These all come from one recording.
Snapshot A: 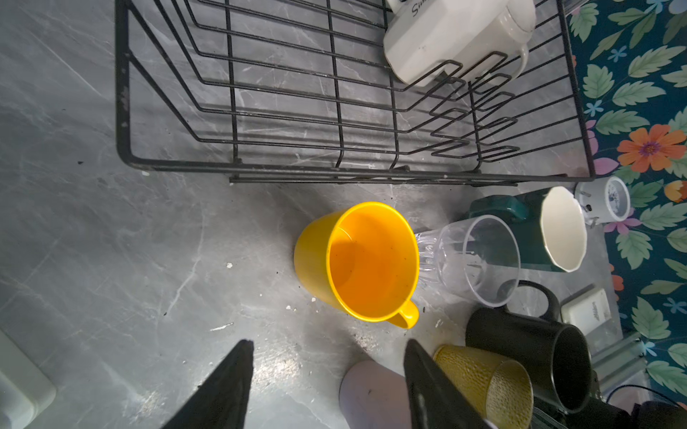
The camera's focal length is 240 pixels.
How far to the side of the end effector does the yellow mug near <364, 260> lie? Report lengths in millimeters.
39mm right
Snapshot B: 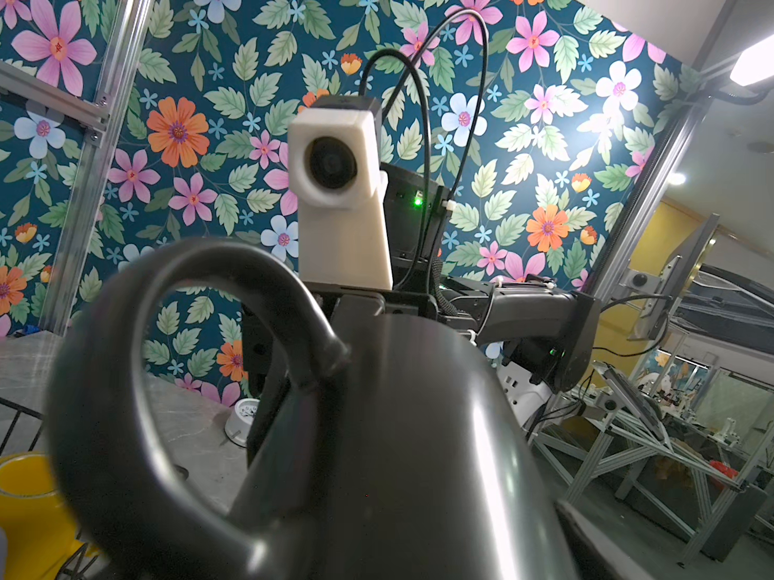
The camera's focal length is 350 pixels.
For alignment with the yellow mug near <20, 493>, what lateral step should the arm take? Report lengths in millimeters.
271mm left
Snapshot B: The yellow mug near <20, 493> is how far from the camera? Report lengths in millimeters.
~271mm
